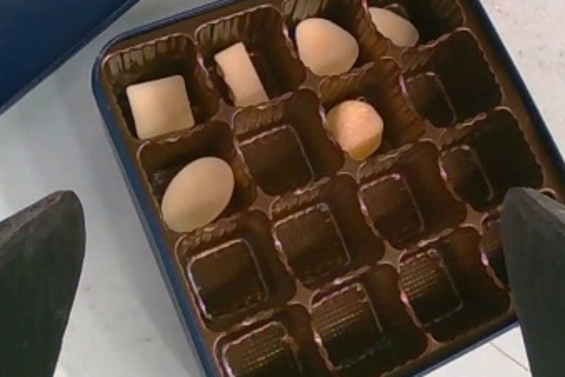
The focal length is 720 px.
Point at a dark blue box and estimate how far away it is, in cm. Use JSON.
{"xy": [132, 165], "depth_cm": 30.0}
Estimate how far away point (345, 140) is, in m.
0.356
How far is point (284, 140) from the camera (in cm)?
35.6
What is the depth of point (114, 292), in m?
0.334
